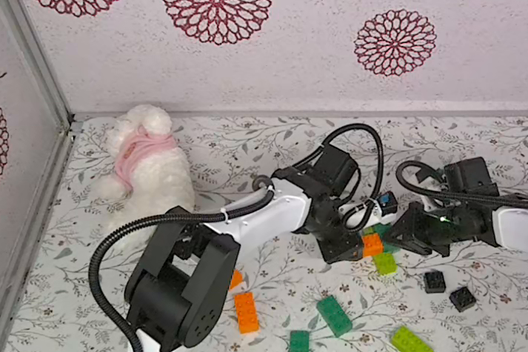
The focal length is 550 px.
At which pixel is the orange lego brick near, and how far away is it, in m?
(249, 322), 0.916 m
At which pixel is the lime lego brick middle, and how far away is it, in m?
(407, 343), 0.893 m
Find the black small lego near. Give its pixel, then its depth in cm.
(463, 299), 94.1 cm
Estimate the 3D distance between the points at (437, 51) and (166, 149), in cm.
59.5
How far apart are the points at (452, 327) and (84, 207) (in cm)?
72.2
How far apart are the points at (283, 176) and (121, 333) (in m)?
0.294
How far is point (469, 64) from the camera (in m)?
1.187
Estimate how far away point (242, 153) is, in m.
1.170
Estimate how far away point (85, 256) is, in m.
1.016
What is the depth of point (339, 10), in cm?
108.8
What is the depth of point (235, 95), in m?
1.244
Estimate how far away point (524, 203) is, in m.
0.722
